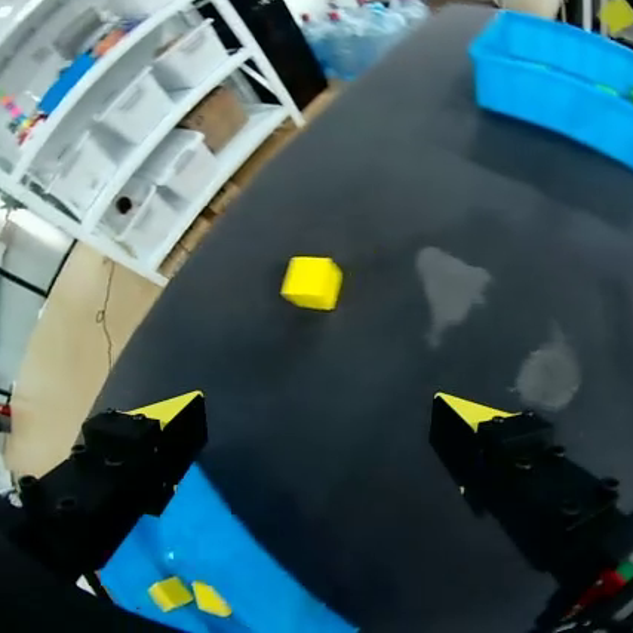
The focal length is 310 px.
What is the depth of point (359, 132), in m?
0.32
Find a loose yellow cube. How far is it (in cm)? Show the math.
Position in the image: (313, 282)
Edge pixels: (284, 276), (341, 287)
Size in pixels = √((341 - 284)² + (287 - 276)²) = 58 px
Physical size ≈ 4.5 cm
Distance = focal length × physical size / size in pixels = 310 × 4.5 / 58 = 24.1 cm
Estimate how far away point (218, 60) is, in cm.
108.2
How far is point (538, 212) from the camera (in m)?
0.20
